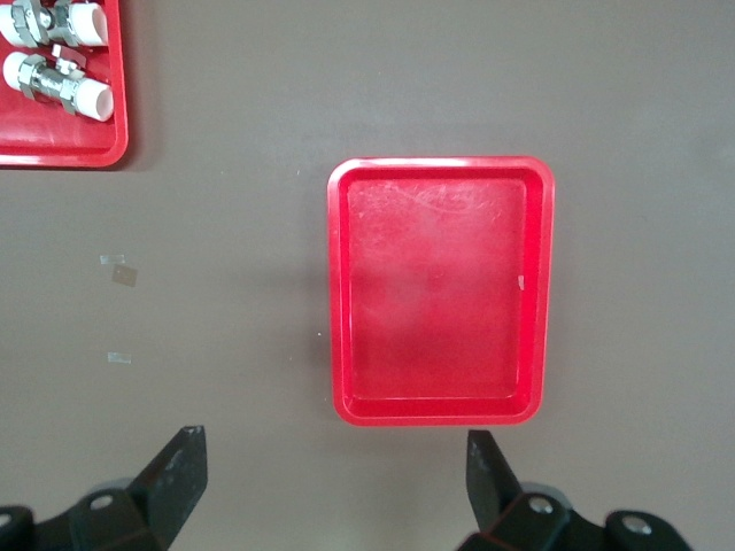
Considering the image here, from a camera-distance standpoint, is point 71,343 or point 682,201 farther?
point 71,343

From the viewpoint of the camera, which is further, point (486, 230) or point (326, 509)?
point (326, 509)

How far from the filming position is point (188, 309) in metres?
0.572

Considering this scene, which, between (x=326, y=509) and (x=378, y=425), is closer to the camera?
(x=378, y=425)

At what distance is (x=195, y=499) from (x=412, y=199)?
0.450 metres

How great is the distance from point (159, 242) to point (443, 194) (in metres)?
0.360

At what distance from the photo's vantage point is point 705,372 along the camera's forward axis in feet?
1.909

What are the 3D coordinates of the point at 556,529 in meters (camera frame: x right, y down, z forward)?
(0.041, 0.055, 0.096)

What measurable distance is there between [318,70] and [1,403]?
0.607 m

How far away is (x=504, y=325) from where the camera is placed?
22.51 inches

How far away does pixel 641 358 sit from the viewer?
0.579 m

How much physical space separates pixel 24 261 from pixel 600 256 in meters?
0.730

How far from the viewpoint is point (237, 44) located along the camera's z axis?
1.690ft

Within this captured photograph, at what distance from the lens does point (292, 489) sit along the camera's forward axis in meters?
0.615

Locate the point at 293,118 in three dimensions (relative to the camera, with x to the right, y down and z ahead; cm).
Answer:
(-9.2, -18.9, 53.0)

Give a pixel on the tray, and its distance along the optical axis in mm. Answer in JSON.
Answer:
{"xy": [442, 288], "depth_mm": 564}

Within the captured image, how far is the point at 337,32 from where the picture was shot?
20.18 inches

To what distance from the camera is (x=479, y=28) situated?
51.1cm
